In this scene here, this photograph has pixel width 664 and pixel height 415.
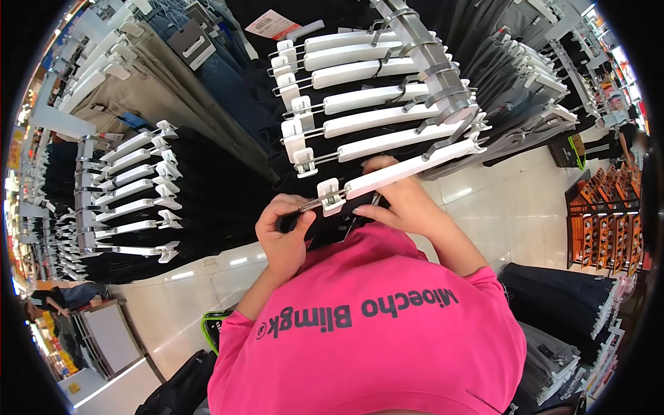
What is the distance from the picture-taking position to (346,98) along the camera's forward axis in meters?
0.229

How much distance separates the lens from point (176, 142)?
0.958 feet

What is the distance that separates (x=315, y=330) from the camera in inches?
7.71

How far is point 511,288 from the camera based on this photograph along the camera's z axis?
119.1 cm

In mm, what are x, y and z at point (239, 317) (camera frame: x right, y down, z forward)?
(-160, 193, 299)

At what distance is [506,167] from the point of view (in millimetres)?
1358

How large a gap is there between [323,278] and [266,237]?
0.087m

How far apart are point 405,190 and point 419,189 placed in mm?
29

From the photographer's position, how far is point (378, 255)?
34.2 centimetres

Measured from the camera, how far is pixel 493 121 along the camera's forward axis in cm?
49.1

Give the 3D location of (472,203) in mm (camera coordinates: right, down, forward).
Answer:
(1095, -3, 1422)

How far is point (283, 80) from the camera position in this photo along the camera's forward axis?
232 mm

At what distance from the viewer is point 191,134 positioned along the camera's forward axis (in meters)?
0.320

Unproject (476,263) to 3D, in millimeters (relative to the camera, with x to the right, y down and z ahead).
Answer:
(249, 104, 299)
